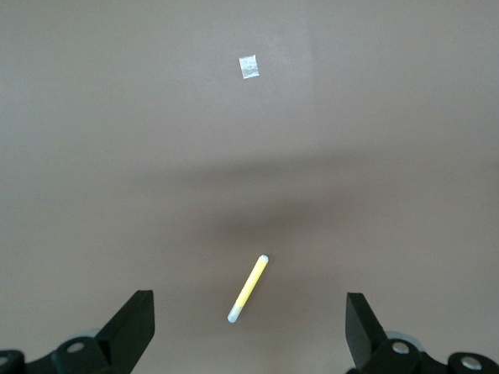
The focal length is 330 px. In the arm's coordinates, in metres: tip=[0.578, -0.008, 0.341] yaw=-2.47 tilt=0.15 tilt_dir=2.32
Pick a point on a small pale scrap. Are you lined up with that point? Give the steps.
Small pale scrap: at (249, 65)
Spot straight below the gripper: (261, 162)
Gap right in the image: about -0.014 m
Gap up in the image: about 0.144 m
Image right, in the arm's axes = (cos(yaw), sin(yaw)) = (cos(-2.47), sin(-2.47)) = (-0.783, -0.622)
Image up, in the arm's axes = (-sin(yaw), cos(yaw)) = (0.622, -0.783)
Move = gap right * image right + gap up * image up = -0.014 * (-0.783, -0.622) + 0.144 * (0.622, -0.783) = (0.101, -0.104) m
New position = tip + move = (0.578, -0.008) + (0.101, -0.104) = (0.679, -0.112) m
Distance to move = sqrt(0.101^2 + (-0.104)^2) = 0.145 m
Lined up (within 0.02 m)? 0.145 >= 0.02, so no
